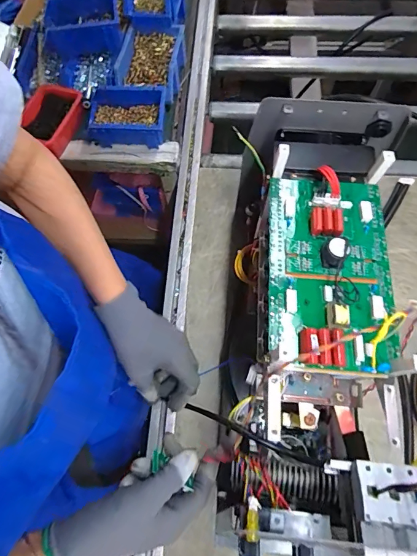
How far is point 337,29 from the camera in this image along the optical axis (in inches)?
35.80

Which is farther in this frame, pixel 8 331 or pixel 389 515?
pixel 389 515

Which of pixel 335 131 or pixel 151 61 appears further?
pixel 151 61

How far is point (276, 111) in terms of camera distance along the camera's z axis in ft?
1.436

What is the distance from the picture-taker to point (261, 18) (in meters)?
0.893

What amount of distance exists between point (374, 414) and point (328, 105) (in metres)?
0.459

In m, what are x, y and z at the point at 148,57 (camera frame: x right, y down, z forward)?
(-0.130, -0.483, 0.761)

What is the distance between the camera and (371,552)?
0.345 meters

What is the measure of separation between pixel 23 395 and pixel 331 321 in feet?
0.938

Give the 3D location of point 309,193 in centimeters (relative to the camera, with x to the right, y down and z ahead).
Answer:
(12.2, -10.3, 44.4)

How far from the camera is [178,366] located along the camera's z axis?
1.455 ft

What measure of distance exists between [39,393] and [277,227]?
0.287m

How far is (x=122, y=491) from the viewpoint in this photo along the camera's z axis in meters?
0.388

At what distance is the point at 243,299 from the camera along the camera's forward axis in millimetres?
654

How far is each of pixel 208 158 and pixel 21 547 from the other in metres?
0.657

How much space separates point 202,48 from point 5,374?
870mm

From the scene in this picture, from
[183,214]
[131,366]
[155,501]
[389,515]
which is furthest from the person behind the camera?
[183,214]

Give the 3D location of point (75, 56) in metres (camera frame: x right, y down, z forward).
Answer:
(-0.287, -0.479, 0.751)

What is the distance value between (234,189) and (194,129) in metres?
0.179

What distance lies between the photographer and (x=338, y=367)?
1.261 ft

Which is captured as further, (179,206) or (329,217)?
(179,206)

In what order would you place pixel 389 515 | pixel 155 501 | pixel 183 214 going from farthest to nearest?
1. pixel 183 214
2. pixel 155 501
3. pixel 389 515

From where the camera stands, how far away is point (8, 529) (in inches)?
11.29
